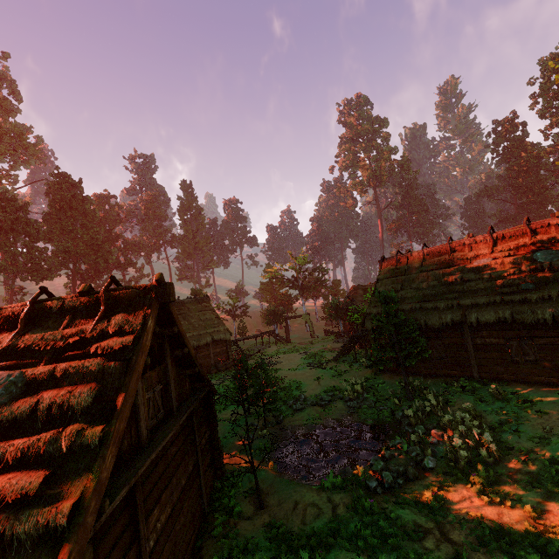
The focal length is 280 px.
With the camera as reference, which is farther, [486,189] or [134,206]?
[134,206]

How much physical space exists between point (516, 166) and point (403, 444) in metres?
69.9

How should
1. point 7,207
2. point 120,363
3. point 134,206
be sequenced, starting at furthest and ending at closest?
point 134,206
point 7,207
point 120,363

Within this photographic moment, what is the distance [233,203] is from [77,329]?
71.9 meters

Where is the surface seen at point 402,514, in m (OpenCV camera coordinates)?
(3.56, 6.84, 8.12)

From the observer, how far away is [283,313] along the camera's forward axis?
38.9 metres

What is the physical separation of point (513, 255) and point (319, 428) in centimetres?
1431

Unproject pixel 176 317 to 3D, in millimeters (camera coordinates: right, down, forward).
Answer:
(-3333, 1234, 9078)

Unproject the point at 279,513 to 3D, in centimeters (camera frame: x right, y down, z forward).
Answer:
(-1, 777, 930)

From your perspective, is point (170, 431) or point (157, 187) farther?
point (157, 187)

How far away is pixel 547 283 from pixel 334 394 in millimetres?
12668

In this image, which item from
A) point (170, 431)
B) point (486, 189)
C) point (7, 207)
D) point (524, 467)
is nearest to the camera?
point (170, 431)

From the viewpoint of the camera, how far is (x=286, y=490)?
10281 mm

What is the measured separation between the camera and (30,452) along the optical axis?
15.7 ft

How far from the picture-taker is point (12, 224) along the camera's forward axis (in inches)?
1529

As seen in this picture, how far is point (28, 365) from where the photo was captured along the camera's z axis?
6469mm

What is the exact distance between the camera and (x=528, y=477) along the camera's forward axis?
28.3 ft

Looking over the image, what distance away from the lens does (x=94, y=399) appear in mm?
5637

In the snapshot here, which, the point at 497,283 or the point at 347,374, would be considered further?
the point at 347,374

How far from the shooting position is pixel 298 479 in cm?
1124

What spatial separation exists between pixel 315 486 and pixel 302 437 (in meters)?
4.69

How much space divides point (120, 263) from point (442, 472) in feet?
178

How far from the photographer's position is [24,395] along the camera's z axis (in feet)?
19.0
